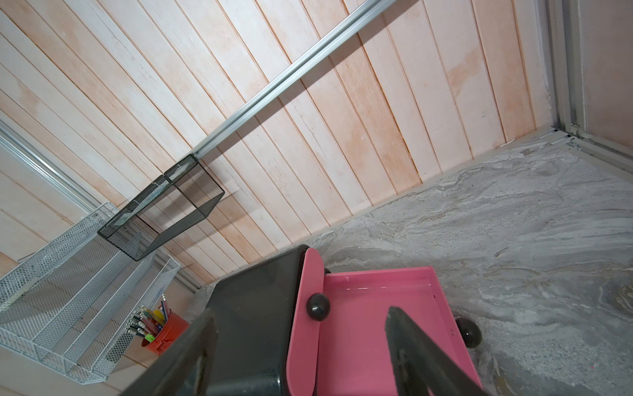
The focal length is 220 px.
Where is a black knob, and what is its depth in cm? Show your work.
Pixel: (318, 307)
Endpoints: (309, 316), (327, 298)
Size in pixels = √((327 - 309)² + (316 - 298)²) = 25 px
True size ≈ 3.1 cm
Depth = focal length × true size / size in pixels = 220 × 3.1 / 25 = 27.3 cm
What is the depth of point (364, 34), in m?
0.447
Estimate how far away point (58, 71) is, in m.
0.564
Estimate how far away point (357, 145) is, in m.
0.564
